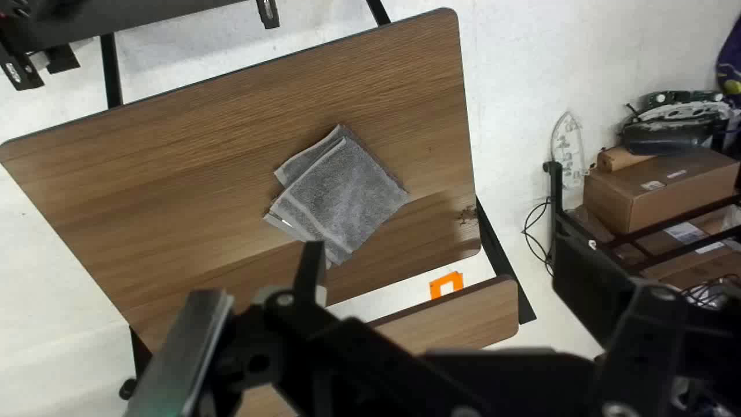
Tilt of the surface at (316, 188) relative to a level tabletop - 4°
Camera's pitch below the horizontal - 57°
